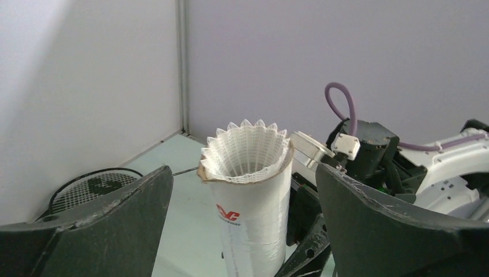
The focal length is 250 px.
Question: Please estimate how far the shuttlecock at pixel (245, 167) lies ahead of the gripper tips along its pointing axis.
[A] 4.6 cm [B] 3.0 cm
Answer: [B]

